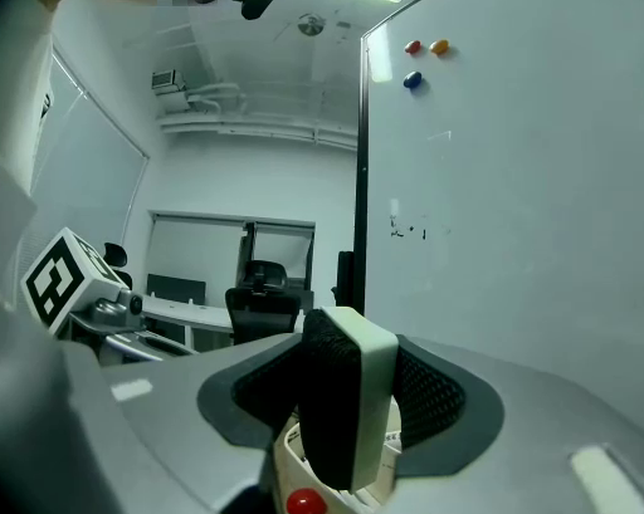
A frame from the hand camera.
Find the depth of point (477,312). Reply in plain English. Answer: In this image, the depth of point (477,312) is roughly 11.8 centimeters.
Can you tell me which is farther away, point (393,182) or point (502,136)? Reply in plain English. Answer: Out of point (393,182) and point (502,136), the one further from the camera is point (393,182).
Work out how far point (234,230) is from the camera's viewpoint. Reply in plain English. Answer: Relative to the camera, point (234,230) sits at a depth of 220.9 centimeters.
What's the z-distance of point (455,288) from the camera? Reply in plain English. Answer: From the lens, point (455,288) is about 13.5 centimeters away.
In terms of depth, which comes first from the camera: point (292,148) or point (428,171)? Reply in plain English. Answer: In the depth comparison of point (292,148) and point (428,171), the closer one is point (428,171).
If you stretched a string from point (477,312) straight to point (234,230), how long would it be? Reply in plain English. Answer: Going straight from point (477,312) to point (234,230) covers 242.1 centimeters.
Quick check: how far is point (292,148) from point (455,288)? Reply in plain English. Answer: The direct distance between point (292,148) and point (455,288) works out to 256.6 centimeters.
Straight-line distance, point (502,136) to point (428,171)? Reply in plain English. Answer: A string stretched from point (502,136) to point (428,171) would measure 8.1 centimeters.
